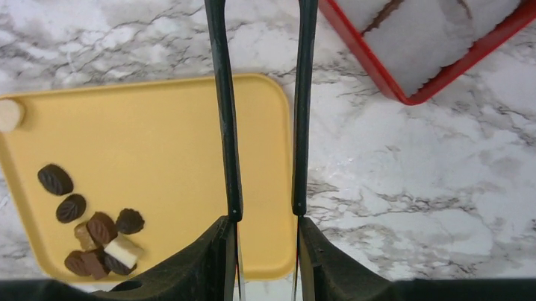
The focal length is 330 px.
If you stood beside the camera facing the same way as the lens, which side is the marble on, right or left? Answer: Right
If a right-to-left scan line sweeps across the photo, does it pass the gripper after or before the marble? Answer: After
